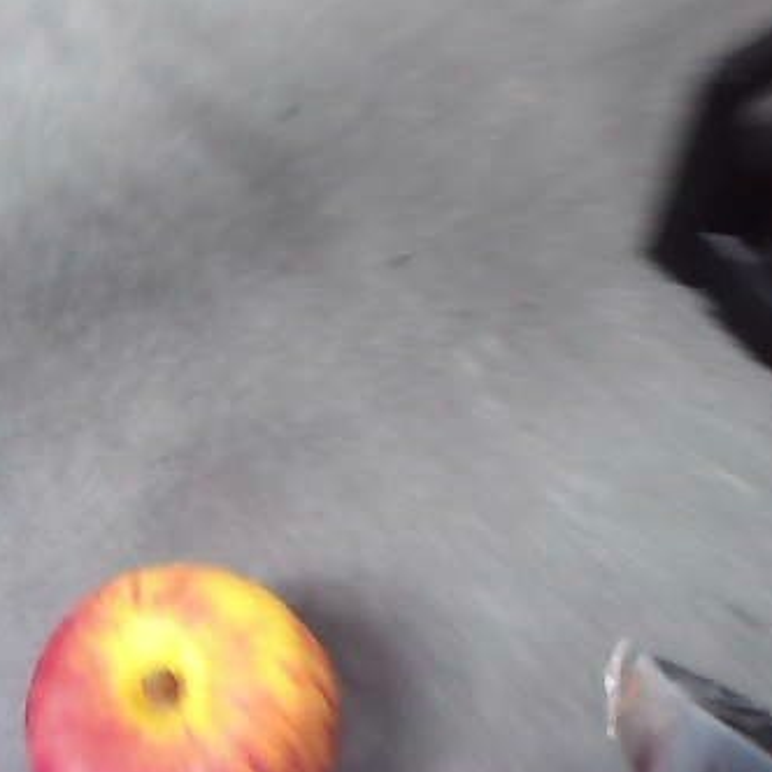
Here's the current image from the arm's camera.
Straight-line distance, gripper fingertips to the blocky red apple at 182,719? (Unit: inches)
That's about 3.7 in.

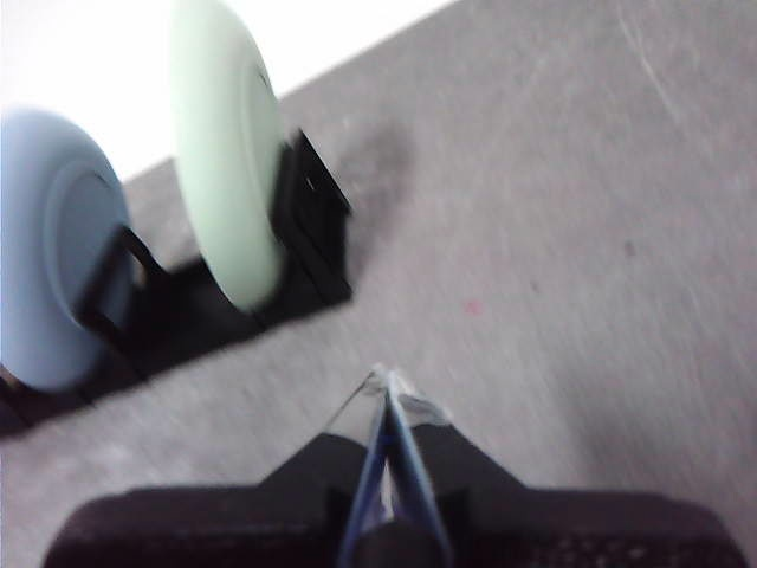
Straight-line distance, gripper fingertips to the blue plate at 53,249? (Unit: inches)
That's about 12.2 in.

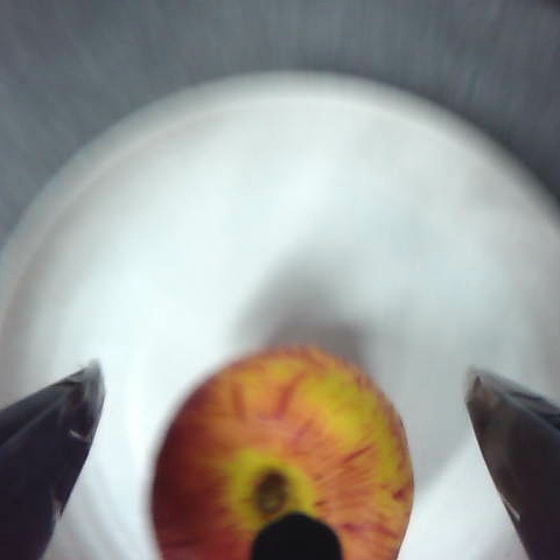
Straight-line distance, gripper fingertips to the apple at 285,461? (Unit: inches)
That's about 0.9 in.

